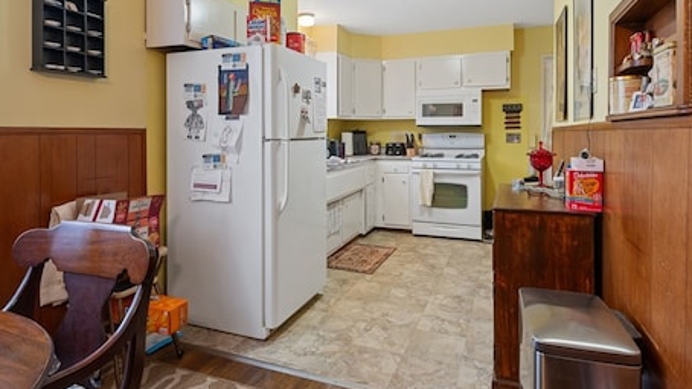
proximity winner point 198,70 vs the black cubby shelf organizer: the black cubby shelf organizer
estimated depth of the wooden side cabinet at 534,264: 1.72m
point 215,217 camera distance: 2.32m
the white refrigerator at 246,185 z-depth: 2.26m
